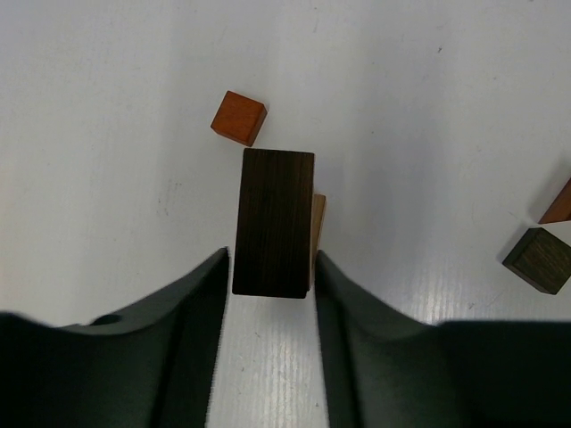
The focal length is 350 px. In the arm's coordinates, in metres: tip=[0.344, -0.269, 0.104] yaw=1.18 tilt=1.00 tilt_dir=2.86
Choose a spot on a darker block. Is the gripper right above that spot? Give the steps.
Darker block: pixel (272, 256)
Spot straight below the gripper: (270, 257)
Error right in the image: about 0.003 m
Error up in the image: about 0.000 m
Image right, in the arm's axes = (cos(yaw), sin(yaw)) = (cos(1.18), sin(1.18)) = (0.381, 0.925)
Image up, in the arm's axes = (-sin(yaw), cos(yaw)) = (-0.925, 0.381)
Move = error right * image right + error up * image up = 0.003 * (0.381, 0.925) + 0.000 * (-0.925, 0.381) = (0.001, 0.003) m
New position = tip + move = (0.344, -0.269) + (0.001, 0.003) = (0.345, -0.266) m
Length of the move = sqrt(0.001^2 + 0.003^2) = 0.003 m
Lined up (within 0.02 m)? 0.003 < 0.02, so yes
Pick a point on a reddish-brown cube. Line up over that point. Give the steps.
Reddish-brown cube: pixel (238, 119)
Spot straight below the gripper: (270, 257)
Error right in the image: about -0.041 m
Error up in the image: about 0.094 m
Image right, in the arm's axes = (cos(yaw), sin(yaw)) = (cos(1.18), sin(1.18)) = (0.381, 0.925)
Image up, in the arm's axes = (-sin(yaw), cos(yaw)) = (-0.925, 0.381)
Move = error right * image right + error up * image up = -0.041 * (0.381, 0.925) + 0.094 * (-0.925, 0.381) = (-0.103, -0.002) m
New position = tip + move = (0.344, -0.269) + (-0.103, -0.002) = (0.241, -0.271) m
Length of the move = sqrt((-0.103)^2 + (-0.002)^2) = 0.103 m
Already lined up (within 0.02 m)? 0.103 >= 0.02, so no
